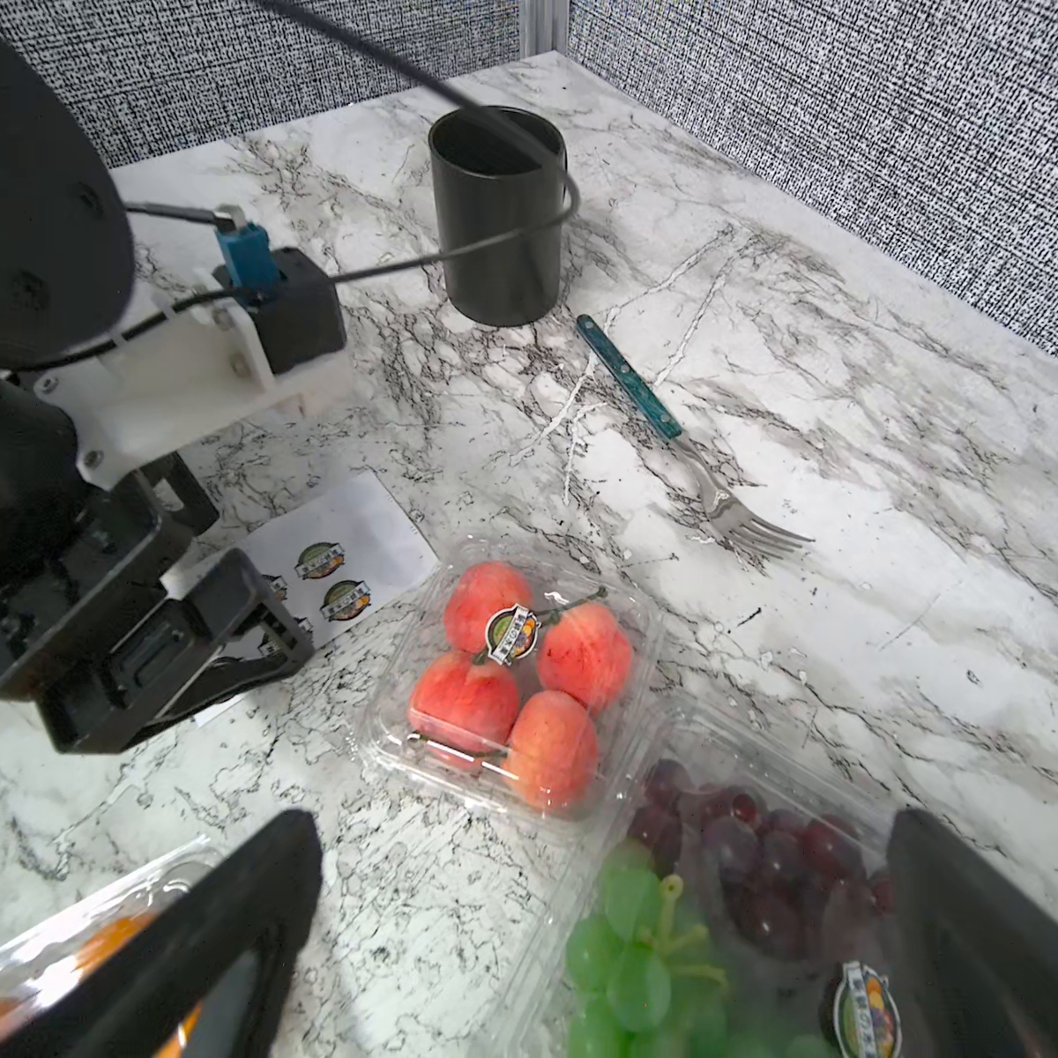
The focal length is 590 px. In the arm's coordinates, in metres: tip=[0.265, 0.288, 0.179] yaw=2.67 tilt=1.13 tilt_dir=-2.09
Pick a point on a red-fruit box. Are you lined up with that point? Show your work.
Red-fruit box: pixel (508, 711)
Going straight down, the gripper lands at: (570, 929)
Gap right in the image ≈ -0.027 m
Gap up in the image ≈ 0.067 m
Image right, in the arm's axes = (cos(yaw), sin(yaw)) = (cos(2.67), sin(2.67)) = (-0.891, 0.454)
Image up, in the arm's axes = (-sin(yaw), cos(yaw)) = (-0.454, -0.891)
Move = gap right × image right + gap up × image up = -0.027 × (-0.891, 0.454) + 0.067 × (-0.454, -0.891) = (-0.006, -0.072) m
Target = tip + move = (0.265, 0.288) + (-0.006, -0.072) = (0.259, 0.216) m
Distance to move = √((-0.006)² + (-0.072)²) = 0.072 m
Lined up (within 0.02 m)? 0.072 ≥ 0.02, so no
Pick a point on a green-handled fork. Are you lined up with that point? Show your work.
Green-handled fork: pixel (761, 538)
Going straight down, the gripper lands at: (570, 929)
Gap right in the image ≈ 0.102 m
Gap up in the image ≈ 0.180 m
Image right, in the arm's axes = (cos(yaw), sin(yaw)) = (cos(2.67), sin(2.67)) = (-0.891, 0.454)
Image up, in the arm's axes = (-sin(yaw), cos(yaw)) = (-0.454, -0.891)
Move = gap right × image right + gap up × image up = 0.102 × (-0.891, 0.454) + 0.180 × (-0.454, -0.891) = (-0.173, -0.114) m
Target = tip + move = (0.265, 0.288) + (-0.173, -0.114) = (0.092, 0.174) m
Distance to move = √((-0.173)² + (-0.114)²) = 0.207 m
Lined up (within 0.02 m)? 0.207 ≥ 0.02, so no
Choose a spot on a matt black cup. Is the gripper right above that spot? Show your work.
Matt black cup: pixel (496, 189)
Going straight down, the gripper lands at: (570, 929)
Gap right in the image ≈ -0.062 m
Gap up in the image ≈ 0.326 m
Image right, in the arm's axes = (cos(yaw), sin(yaw)) = (cos(2.67), sin(2.67)) = (-0.891, 0.454)
Image up, in the arm's axes = (-sin(yaw), cos(yaw)) = (-0.454, -0.891)
Move = gap right × image right + gap up × image up = -0.062 × (-0.891, 0.454) + 0.326 × (-0.454, -0.891) = (-0.093, -0.319) m
Target = tip + move = (0.265, 0.288) + (-0.093, -0.319) = (0.172, -0.031) m
Distance to move = √((-0.093)² + (-0.319)²) = 0.332 m
Lined up (within 0.02 m)? 0.332 ≥ 0.02, so no
